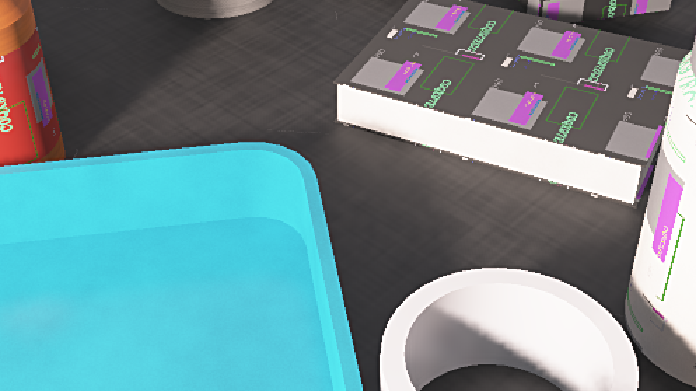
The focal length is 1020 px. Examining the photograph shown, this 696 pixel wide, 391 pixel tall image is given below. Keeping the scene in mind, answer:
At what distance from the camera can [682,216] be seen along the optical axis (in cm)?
38.0

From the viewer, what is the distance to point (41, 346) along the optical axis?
0.440 meters

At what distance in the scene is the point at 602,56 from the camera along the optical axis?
0.571 m

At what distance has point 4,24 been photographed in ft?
1.549

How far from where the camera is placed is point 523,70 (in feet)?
1.840

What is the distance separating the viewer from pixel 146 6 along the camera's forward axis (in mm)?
674

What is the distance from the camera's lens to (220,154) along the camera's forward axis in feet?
1.568
